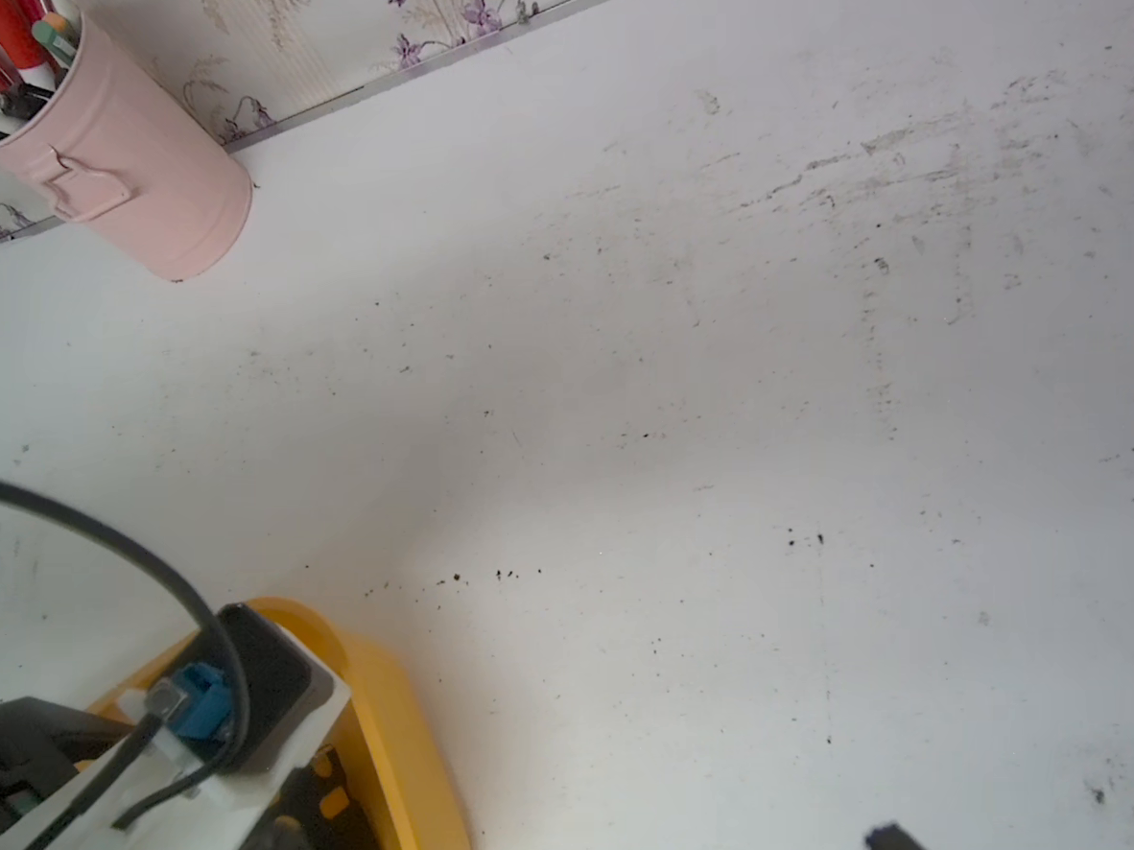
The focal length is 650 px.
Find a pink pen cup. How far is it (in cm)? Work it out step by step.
Location: (125, 168)
Edges: (82, 223), (179, 106)
Size in the image = sqrt((179 - 82)^2 + (223 - 106)^2) = 152 px
Actual size ≈ 8.6 cm
Depth = focal length * actual size / size in the image = 650 * 8.6 / 152 = 36.8 cm
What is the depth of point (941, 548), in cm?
26.1
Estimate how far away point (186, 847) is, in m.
0.17
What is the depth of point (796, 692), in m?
0.26
